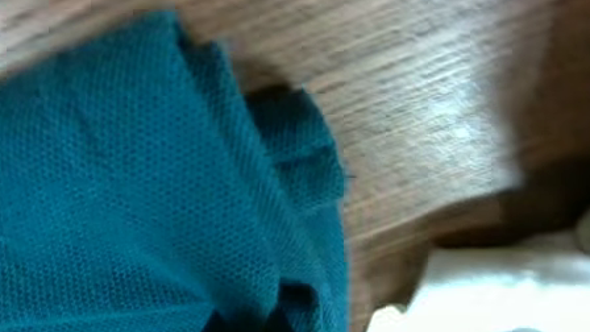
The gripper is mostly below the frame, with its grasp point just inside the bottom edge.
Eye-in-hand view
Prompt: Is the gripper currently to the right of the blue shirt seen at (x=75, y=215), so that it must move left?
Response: Yes

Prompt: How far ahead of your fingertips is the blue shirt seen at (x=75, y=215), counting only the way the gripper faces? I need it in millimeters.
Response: 6 mm

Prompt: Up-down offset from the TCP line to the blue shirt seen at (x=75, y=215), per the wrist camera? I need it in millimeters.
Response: Up 22 mm

